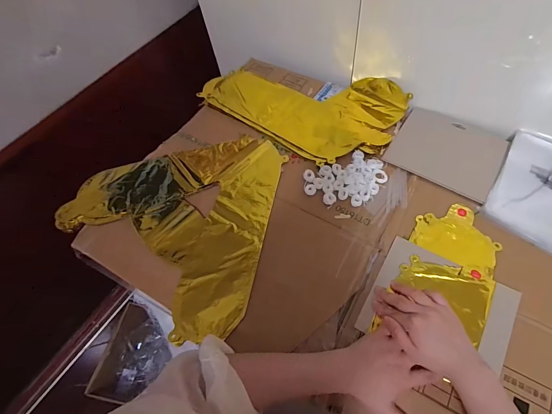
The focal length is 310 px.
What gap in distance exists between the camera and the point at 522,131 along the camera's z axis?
566 millimetres

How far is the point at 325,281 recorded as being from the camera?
485 millimetres

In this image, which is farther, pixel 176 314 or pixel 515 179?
pixel 515 179

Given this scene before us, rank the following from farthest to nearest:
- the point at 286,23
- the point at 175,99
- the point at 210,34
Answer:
the point at 175,99 > the point at 210,34 > the point at 286,23

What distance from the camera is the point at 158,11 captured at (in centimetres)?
101.2

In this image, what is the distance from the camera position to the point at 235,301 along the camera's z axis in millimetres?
481

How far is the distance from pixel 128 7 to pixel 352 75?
0.705 meters

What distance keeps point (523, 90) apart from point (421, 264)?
0.388 m

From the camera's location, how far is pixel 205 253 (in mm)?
529

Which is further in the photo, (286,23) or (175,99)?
(175,99)

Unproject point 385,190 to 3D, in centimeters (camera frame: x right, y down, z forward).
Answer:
(19.6, -3.0, 54.2)

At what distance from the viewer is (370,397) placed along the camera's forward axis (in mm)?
381

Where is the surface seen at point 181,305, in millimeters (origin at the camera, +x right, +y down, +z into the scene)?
(-143, 152, 485)

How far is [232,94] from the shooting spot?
71.7 centimetres

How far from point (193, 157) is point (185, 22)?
0.687 metres

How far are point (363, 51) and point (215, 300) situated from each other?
55.8 cm

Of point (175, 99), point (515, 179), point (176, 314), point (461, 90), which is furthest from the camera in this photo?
point (175, 99)

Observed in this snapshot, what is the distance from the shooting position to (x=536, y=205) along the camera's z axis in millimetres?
508

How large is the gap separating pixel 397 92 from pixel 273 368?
56.1 centimetres

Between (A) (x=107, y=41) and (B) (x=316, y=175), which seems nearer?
(B) (x=316, y=175)

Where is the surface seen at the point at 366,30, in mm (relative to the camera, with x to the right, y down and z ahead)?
(180, -346, 598)

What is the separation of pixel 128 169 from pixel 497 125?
74.1cm

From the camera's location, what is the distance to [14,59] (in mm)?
676
